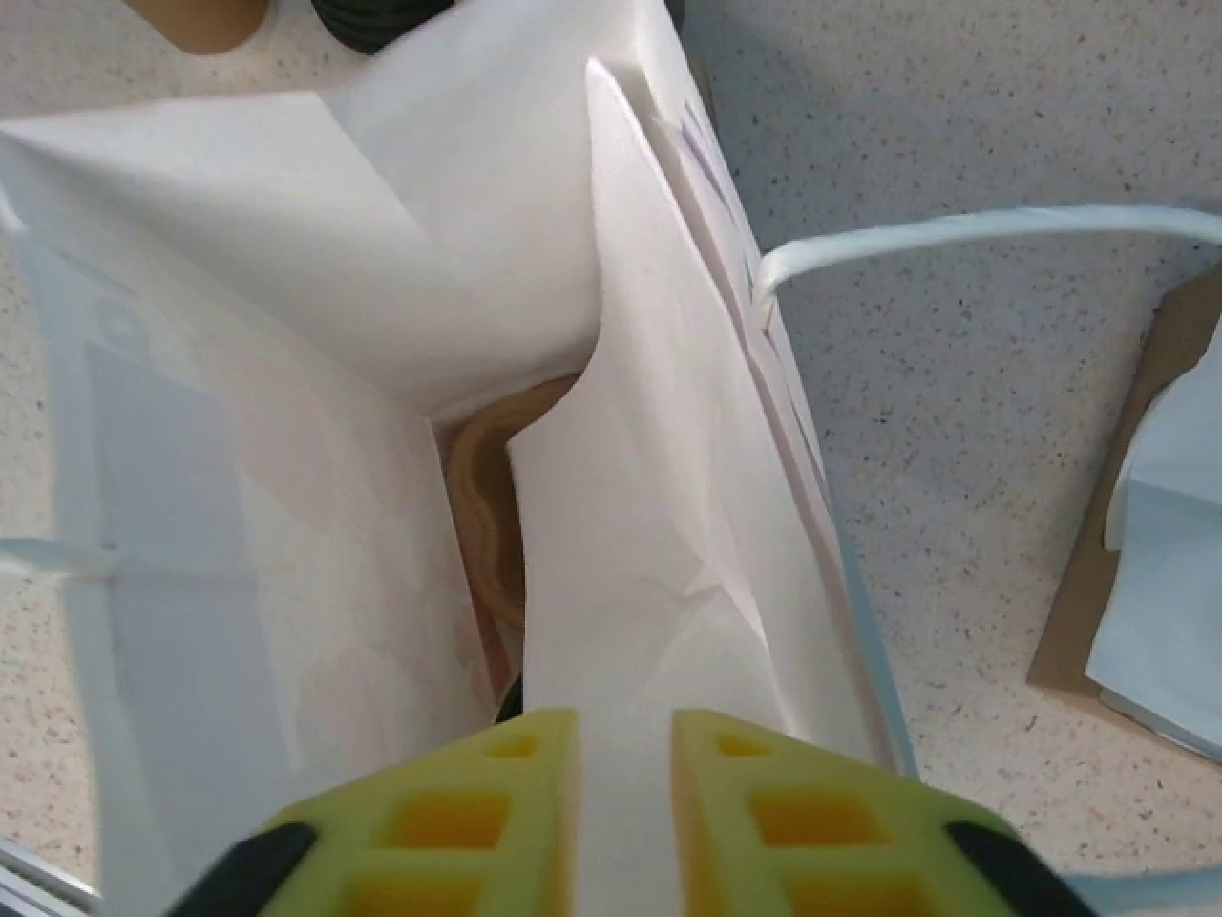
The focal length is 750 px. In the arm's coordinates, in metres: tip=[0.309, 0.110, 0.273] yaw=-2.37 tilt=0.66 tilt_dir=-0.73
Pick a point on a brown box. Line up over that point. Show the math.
Brown box: pixel (1186, 319)
Going straight down, the gripper lands at: (653, 652)
Offset right in the picture ≈ 0.240 m
Offset up in the picture ≈ 0.143 m
Picture right, in the arm's axes = (cos(yaw), sin(yaw)) = (cos(-2.37), sin(-2.37)) = (-0.717, -0.697)
Picture up, in the arm's axes = (-sin(yaw), cos(yaw)) = (0.697, -0.717)
Move = offset right × picture right + offset up × picture up = 0.240 × (-0.717, -0.697) + 0.143 × (0.697, -0.717) = (-0.072, -0.270) m
Goal = tip + move = (0.309, 0.110) + (-0.072, -0.270) = (0.237, -0.160) m
Length of the move = √((-0.072)² + (-0.270)²) = 0.279 m
Lined up before moving (within 0.02 m)? 0.279 ≥ 0.02, so no
